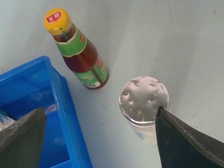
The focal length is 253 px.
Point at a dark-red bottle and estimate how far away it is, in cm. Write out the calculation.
Location: (80, 55)
Opposite edges: (63, 58), (87, 39)
Size in pixels = √((87 - 63)² + (58 - 39)²) = 31 px
Actual size ≈ 4.4 cm
Distance = focal length · actual size / size in pixels = 253 · 4.4 / 31 = 35.9 cm
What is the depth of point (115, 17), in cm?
51.3
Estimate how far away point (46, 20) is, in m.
0.307
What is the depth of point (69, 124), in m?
0.381
